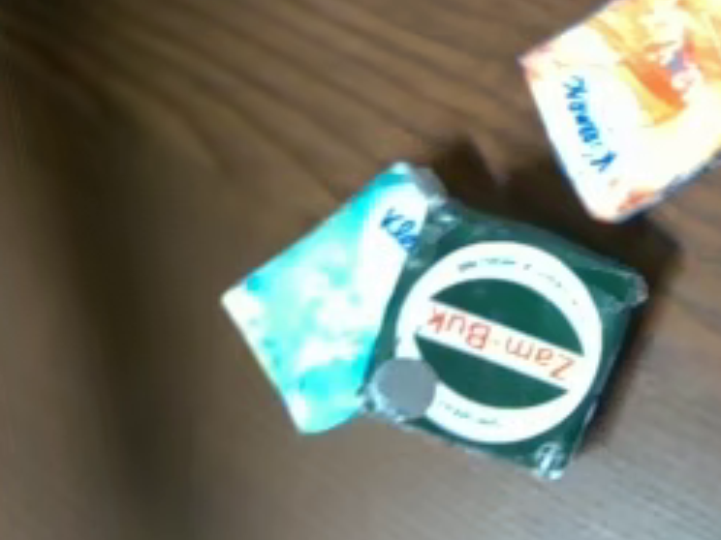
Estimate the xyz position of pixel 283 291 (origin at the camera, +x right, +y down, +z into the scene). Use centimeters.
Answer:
(-2.2, 0.7, 29.8)

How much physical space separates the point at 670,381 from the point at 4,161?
0.931ft

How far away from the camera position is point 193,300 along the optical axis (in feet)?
1.177

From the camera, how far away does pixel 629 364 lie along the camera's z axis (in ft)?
0.891

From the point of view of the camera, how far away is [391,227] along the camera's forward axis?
0.281 m

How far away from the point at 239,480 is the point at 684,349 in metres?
0.163

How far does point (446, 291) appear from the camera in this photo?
25.5cm

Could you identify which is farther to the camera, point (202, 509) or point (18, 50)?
point (18, 50)

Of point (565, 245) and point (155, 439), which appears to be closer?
point (565, 245)

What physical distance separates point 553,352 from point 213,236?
5.91 inches

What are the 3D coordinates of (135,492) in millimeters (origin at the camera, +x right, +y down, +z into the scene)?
(-80, 82, 365)

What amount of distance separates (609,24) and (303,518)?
189 mm

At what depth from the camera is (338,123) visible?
0.333 m

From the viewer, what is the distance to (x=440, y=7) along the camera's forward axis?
0.317m

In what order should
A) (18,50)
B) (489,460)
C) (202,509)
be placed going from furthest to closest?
(18,50), (202,509), (489,460)

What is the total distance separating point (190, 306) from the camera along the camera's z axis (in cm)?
35.9

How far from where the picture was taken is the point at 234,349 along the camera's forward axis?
348 millimetres

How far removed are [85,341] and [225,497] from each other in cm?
8.6

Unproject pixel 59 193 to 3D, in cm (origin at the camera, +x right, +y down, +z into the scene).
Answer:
(-11.3, -2.9, 39.7)

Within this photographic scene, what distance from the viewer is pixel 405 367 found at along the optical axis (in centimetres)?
25.8

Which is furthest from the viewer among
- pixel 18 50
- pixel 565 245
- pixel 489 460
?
pixel 18 50

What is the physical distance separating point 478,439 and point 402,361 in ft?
0.099
